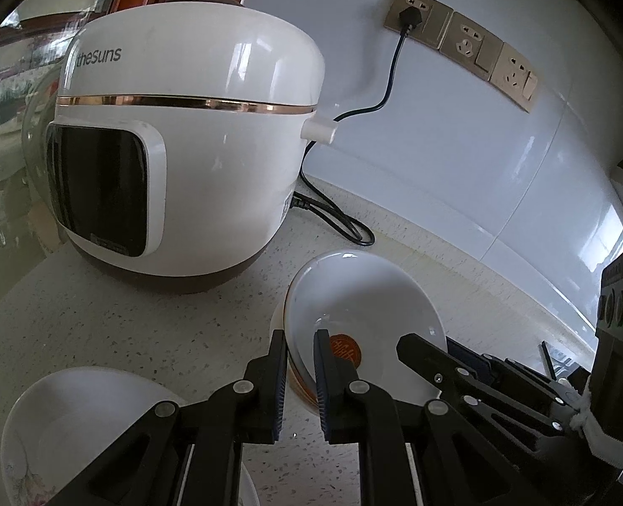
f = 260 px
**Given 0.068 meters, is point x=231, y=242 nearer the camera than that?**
no

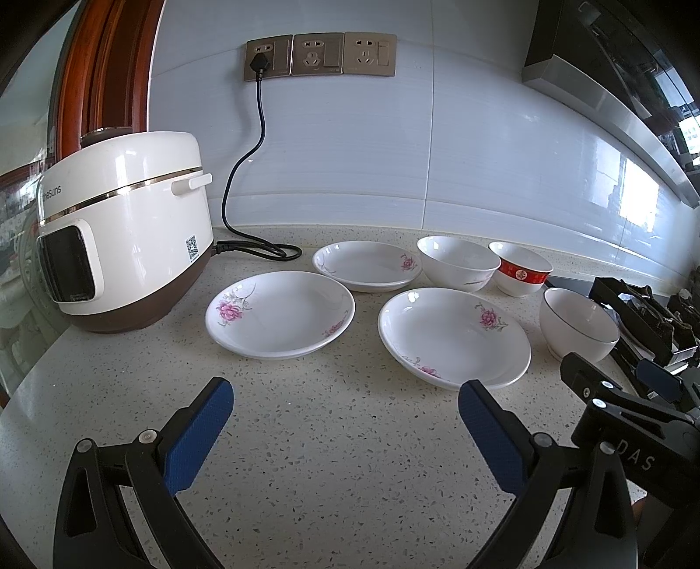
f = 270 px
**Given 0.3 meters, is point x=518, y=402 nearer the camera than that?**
yes

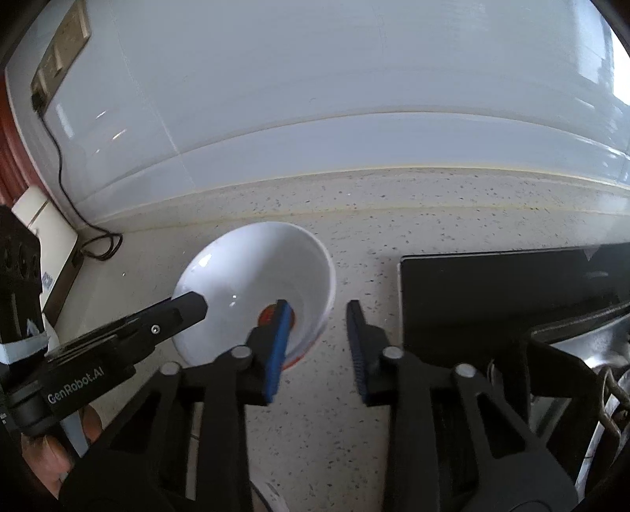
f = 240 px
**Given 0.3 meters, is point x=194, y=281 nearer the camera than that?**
yes

